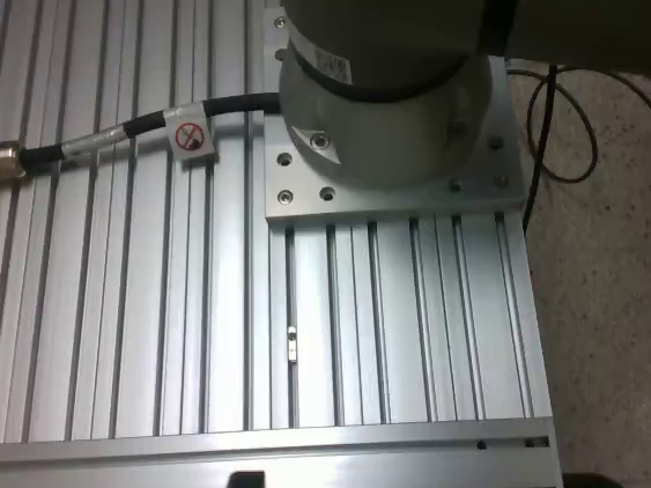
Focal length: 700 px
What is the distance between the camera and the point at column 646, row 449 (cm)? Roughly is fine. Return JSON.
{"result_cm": 118}
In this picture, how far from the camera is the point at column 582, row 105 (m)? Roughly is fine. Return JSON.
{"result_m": 1.42}
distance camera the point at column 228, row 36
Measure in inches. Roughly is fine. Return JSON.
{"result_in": 23}
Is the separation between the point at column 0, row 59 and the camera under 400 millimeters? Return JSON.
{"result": false}
